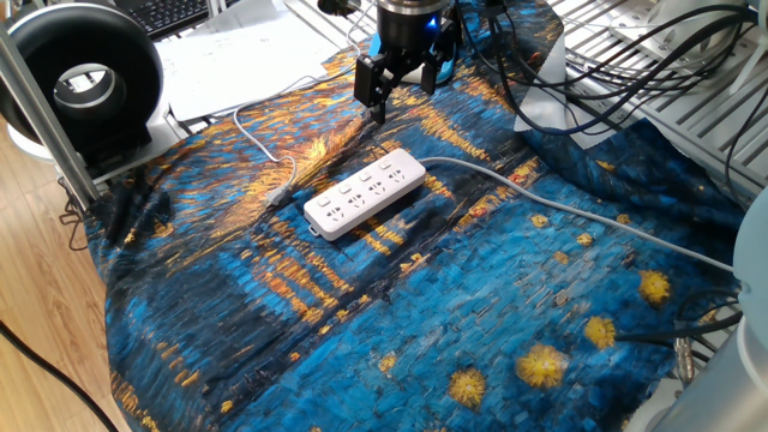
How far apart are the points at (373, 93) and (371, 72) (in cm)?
3.2
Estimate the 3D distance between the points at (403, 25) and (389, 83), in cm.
7.9
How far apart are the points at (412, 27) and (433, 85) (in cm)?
14.4
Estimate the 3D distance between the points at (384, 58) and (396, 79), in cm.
3.4
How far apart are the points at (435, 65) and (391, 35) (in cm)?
10.8
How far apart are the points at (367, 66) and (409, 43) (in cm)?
5.4
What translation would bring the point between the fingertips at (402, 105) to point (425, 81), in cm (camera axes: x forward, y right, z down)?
0.6, 3.1, -3.4
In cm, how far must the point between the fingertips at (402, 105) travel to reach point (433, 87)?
4.9
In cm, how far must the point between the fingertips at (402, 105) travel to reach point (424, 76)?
4.9
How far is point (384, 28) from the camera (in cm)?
62.5
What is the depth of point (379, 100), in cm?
68.2
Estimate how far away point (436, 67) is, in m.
0.720
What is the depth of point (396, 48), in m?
0.644
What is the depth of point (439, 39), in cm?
70.8
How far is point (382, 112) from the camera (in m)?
0.703
